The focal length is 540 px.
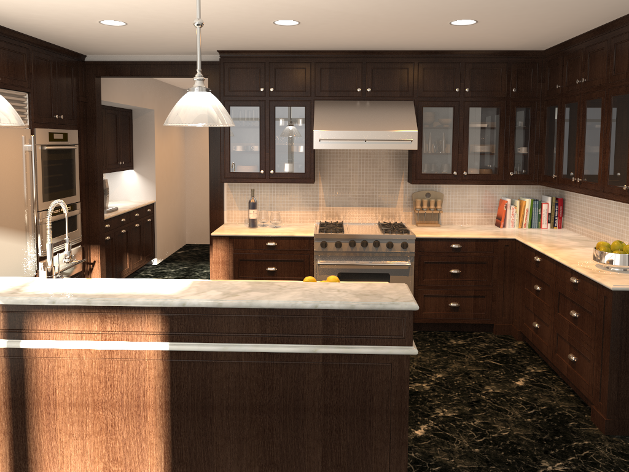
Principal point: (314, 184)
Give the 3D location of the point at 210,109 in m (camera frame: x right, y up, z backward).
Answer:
(-0.45, 0.32, -2.34)

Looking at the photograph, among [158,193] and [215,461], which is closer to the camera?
[215,461]

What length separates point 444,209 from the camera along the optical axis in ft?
18.0

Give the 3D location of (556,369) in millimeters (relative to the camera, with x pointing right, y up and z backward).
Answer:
(1839, -1402, -4126)

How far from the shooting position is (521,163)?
5.12m

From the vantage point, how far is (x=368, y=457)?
2266 millimetres

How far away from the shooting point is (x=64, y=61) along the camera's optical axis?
16.6ft

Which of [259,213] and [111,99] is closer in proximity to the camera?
[259,213]

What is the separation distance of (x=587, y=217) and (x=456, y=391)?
2092mm

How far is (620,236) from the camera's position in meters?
4.25

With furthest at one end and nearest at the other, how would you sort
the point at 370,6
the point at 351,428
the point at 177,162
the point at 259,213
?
the point at 177,162, the point at 259,213, the point at 370,6, the point at 351,428

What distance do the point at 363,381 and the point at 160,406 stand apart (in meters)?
0.86

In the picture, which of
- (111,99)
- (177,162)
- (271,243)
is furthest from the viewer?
(177,162)

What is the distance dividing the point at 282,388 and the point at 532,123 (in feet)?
12.6

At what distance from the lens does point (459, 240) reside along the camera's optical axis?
4886 mm

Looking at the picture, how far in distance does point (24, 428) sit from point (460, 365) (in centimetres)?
308

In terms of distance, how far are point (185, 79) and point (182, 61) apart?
2.20 meters

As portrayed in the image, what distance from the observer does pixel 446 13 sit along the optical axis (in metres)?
3.59

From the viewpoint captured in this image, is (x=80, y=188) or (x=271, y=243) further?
(x=80, y=188)

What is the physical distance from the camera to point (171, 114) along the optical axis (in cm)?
237

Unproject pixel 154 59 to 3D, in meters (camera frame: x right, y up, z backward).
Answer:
(-1.61, 1.26, -5.45)

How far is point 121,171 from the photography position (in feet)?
23.3

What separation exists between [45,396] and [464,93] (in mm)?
4160
